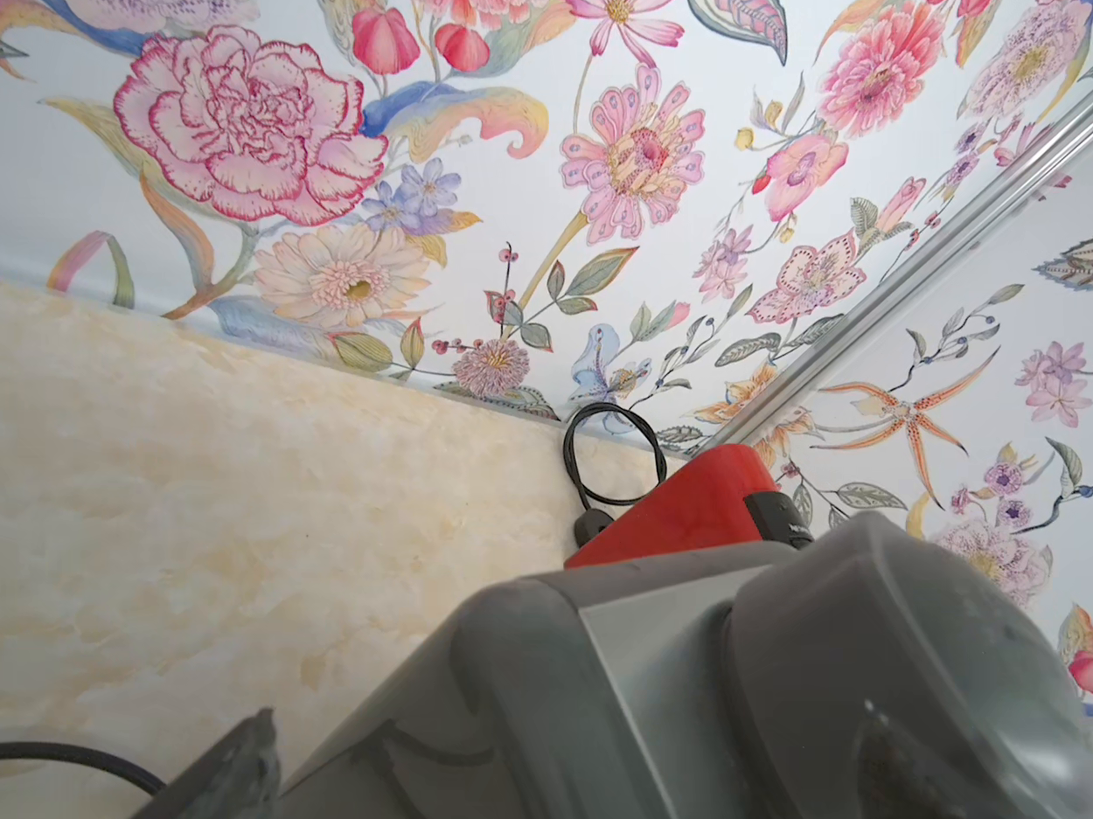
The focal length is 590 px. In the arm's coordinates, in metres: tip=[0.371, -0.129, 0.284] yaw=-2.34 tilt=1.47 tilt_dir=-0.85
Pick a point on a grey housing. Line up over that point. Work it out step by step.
Grey housing: at (556, 770)
Where the gripper would land: (536, 775)
Error right in the picture ≈ 0.003 m
Error up in the picture ≈ 0.000 m
Picture right, in the arm's axes = (cos(yaw), sin(yaw)) = (cos(-2.34), sin(-2.34)) = (-0.696, -0.718)
Picture up, in the arm's axes = (-sin(yaw), cos(yaw)) = (0.718, -0.696)
Move = error right * picture right + error up * picture up = 0.003 * (-0.696, -0.718) + 0.000 * (0.718, -0.696) = (-0.002, -0.002) m
Goal = tip + move = (0.371, -0.129) + (-0.002, -0.002) = (0.369, -0.131) m
Length of the move = sqrt((-0.002)^2 + (-0.002)^2) = 0.003 m
Lined up before moving (within 0.02 m)? 0.003 < 0.02, so yes
